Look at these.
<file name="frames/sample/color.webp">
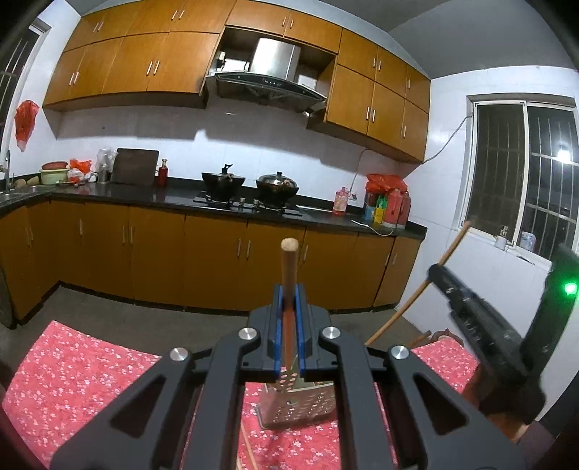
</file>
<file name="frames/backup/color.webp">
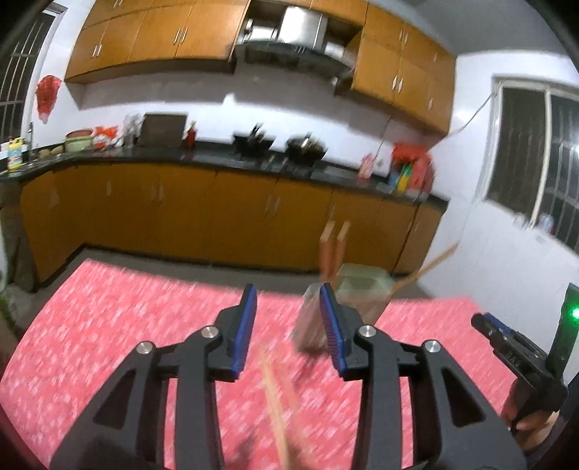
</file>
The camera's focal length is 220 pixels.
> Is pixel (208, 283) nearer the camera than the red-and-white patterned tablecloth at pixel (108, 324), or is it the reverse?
The red-and-white patterned tablecloth at pixel (108, 324)
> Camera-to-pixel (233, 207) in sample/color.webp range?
135.1 centimeters
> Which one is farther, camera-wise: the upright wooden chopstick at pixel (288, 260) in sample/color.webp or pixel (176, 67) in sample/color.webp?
Pixel (176, 67) in sample/color.webp
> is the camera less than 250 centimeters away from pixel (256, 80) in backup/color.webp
Yes
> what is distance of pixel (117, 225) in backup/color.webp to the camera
125.2 centimeters
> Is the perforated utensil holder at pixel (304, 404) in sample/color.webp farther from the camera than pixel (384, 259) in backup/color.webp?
No
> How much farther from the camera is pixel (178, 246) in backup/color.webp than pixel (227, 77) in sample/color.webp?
27.8 centimeters
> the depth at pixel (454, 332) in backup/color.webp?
43.7 centimeters
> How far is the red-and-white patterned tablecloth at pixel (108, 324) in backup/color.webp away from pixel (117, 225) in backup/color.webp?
136.1 centimeters
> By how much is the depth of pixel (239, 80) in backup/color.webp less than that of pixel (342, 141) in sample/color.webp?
43.4 centimeters
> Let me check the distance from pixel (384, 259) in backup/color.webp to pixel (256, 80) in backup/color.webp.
186.1 centimeters
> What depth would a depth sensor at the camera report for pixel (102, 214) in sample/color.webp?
102.5 centimeters
